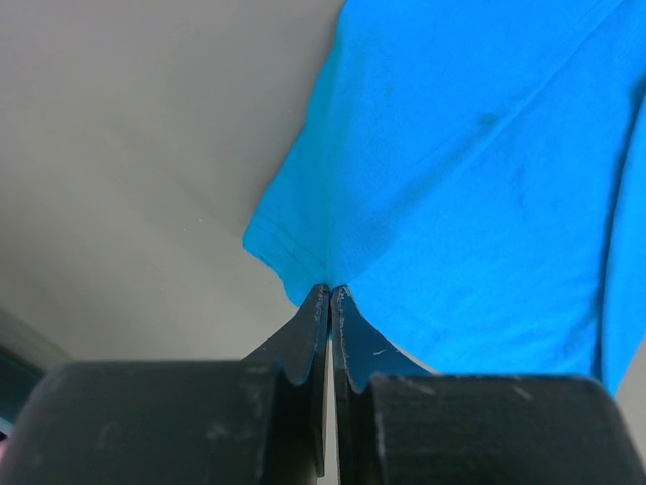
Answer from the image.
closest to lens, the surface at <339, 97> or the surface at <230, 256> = the surface at <339, 97>
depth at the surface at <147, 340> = 32 cm
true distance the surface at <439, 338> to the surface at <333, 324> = 22 cm
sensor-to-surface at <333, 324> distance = 11 cm
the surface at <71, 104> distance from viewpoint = 27 cm
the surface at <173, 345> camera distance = 32 cm
